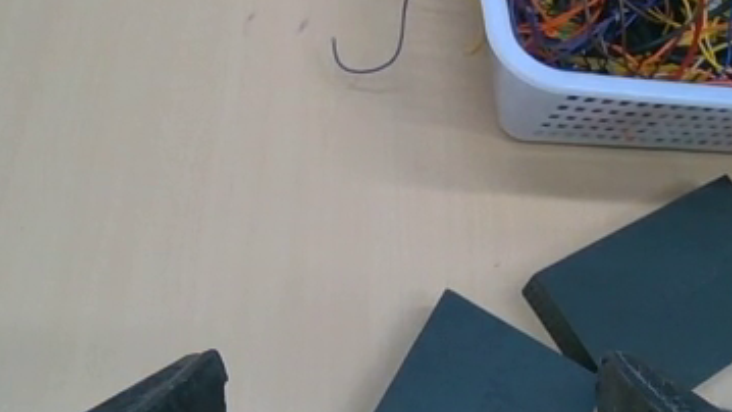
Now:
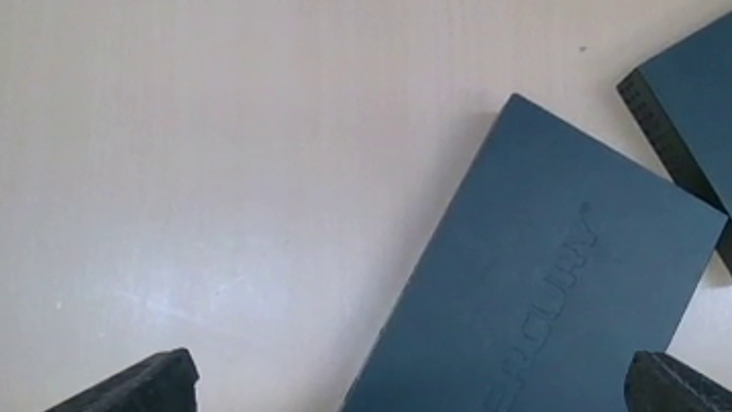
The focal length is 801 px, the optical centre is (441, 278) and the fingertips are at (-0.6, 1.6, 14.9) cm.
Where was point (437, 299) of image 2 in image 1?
out of view
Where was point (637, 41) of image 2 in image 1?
[535, 260]
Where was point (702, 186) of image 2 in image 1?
[584, 357]
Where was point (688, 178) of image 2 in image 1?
[573, 352]
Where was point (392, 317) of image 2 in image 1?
out of view
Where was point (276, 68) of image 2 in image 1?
[273, 271]
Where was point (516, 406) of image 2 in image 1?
out of view
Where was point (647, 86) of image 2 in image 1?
[543, 288]
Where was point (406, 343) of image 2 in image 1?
out of view
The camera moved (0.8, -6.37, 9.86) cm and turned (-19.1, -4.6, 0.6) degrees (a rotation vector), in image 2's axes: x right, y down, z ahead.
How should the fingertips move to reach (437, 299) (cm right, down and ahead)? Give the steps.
Same point in image 1: out of view, so can't triangulate
Depth by eye ≈ 29.5 cm
Right of the camera = (x − centre x) × depth / focal length = (437 − 441) × 29.5 / 801 = -0.1 cm
Down from the camera = (y − centre y) × depth / focal length = (299 − 278) × 29.5 / 801 = 0.8 cm
Offset = (right, down, depth) − fingertips = (-0.1, 0.8, 29.5) − (-0.6, 1.6, 14.9) = (0.5, -0.8, 14.6) cm
Is that point where the fingertips would close? no
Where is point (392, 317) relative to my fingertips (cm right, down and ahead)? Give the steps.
Same point in image 1: out of view, so can't triangulate
Depth by eye ≈ 29.3 cm
Right of the camera = (x − centre x) × depth / focal length = (392 − 441) × 29.3 / 801 = -1.8 cm
Down from the camera = (y − centre y) × depth / focal length = (317 − 278) × 29.3 / 801 = 1.4 cm
Offset = (right, down, depth) − fingertips = (-1.8, 1.4, 29.3) − (-0.6, 1.6, 14.9) = (-1.2, -0.2, 14.4) cm
Is that point where the fingertips would close? no
